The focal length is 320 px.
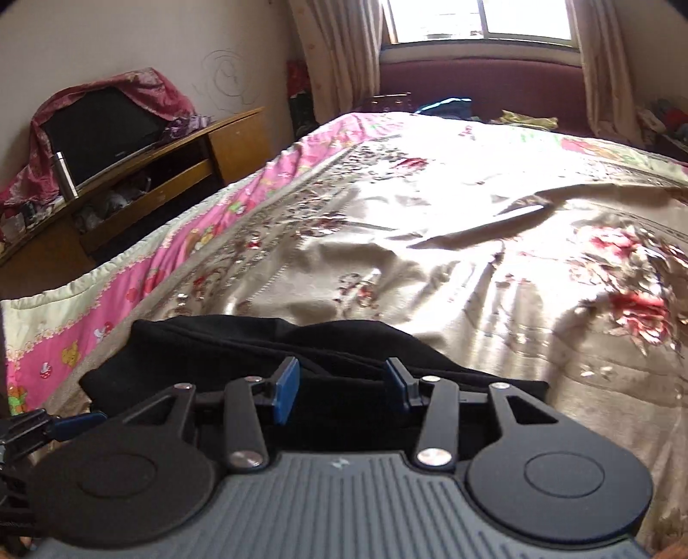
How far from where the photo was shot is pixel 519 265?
35.2 centimetres

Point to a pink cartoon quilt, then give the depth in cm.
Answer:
[142, 274], 51.8 cm

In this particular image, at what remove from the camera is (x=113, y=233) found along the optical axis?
89.3 centimetres

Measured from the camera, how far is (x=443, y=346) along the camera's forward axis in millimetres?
281

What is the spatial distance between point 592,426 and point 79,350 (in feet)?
2.101

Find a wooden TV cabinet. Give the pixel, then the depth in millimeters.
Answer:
(142, 172), 1039 millimeters

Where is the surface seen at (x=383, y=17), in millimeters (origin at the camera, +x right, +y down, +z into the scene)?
(312, -1921, 1656)

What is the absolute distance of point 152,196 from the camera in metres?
0.987

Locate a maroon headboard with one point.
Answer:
(481,90)

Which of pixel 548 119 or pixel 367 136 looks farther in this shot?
pixel 548 119

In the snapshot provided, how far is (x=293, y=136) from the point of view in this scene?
2.338 m

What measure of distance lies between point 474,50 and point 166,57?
6.222 ft

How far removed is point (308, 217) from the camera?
53.7 cm

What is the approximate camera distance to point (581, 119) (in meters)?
1.325

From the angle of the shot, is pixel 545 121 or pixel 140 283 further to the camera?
pixel 545 121

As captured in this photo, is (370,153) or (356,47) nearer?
(370,153)

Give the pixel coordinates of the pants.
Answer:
[241,343]

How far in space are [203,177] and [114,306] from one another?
0.876 metres

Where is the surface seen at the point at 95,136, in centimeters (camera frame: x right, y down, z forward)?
(-106.9, -66.0, 97.4)

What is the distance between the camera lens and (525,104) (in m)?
1.494

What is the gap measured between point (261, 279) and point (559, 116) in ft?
6.698
